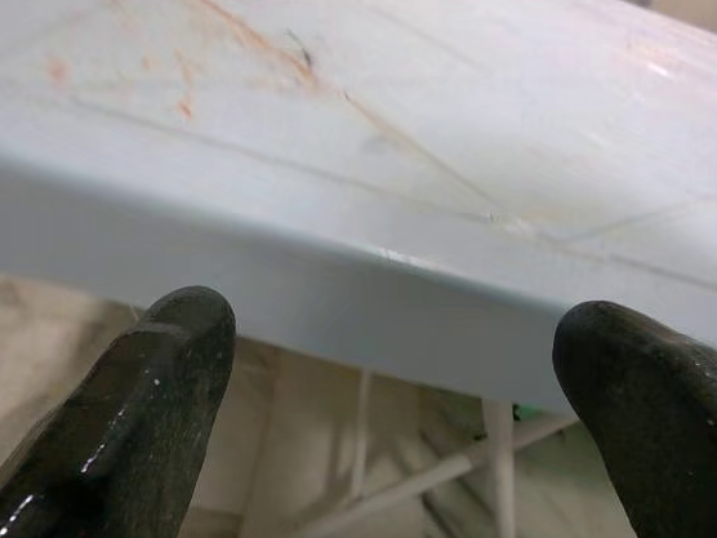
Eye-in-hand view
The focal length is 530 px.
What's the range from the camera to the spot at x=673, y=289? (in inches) 6 in or so.
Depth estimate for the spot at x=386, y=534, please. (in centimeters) 81 cm.
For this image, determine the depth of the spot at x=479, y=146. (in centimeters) 20 cm or so.
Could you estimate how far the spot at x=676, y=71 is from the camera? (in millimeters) I'd say 421 mm.
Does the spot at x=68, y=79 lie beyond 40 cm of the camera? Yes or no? no
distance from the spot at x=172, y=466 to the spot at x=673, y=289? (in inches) Approximately 6 in.
